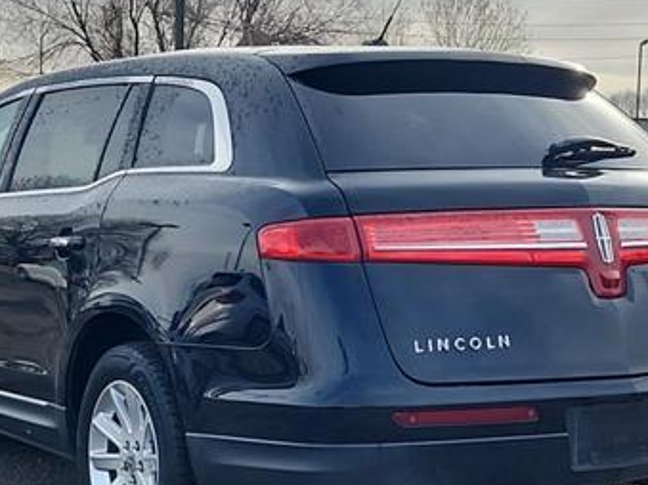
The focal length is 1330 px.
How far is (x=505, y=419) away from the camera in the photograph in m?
3.64

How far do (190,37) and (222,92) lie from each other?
36676 mm

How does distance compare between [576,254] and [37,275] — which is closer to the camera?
[576,254]

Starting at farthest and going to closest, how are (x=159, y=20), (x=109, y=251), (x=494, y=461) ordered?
(x=159, y=20) > (x=109, y=251) > (x=494, y=461)

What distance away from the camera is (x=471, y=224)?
148 inches

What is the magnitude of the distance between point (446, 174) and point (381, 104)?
374 mm

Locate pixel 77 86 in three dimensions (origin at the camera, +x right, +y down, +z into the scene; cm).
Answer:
(-96, -60, 517)

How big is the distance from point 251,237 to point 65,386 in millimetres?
1213

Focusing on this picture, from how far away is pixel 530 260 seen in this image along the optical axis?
3776 mm

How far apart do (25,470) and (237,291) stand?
2.40 m

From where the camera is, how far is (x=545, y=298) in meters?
3.76

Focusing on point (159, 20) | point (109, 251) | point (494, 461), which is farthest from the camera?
point (159, 20)

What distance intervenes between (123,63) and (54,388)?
122cm

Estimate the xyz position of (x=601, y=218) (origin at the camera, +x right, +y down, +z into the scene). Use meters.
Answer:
(0.81, -0.07, 3.90)

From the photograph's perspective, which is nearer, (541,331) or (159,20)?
(541,331)

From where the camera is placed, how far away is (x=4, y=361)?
5.13 m

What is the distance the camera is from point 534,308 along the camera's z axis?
375cm

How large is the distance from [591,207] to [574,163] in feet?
0.87

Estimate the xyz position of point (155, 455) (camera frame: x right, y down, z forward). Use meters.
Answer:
(-0.53, 0.67, 4.16)

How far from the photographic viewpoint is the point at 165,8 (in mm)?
42560

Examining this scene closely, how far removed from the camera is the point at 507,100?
4.36 meters

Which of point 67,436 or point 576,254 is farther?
point 67,436

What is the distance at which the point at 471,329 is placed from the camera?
3.69 metres
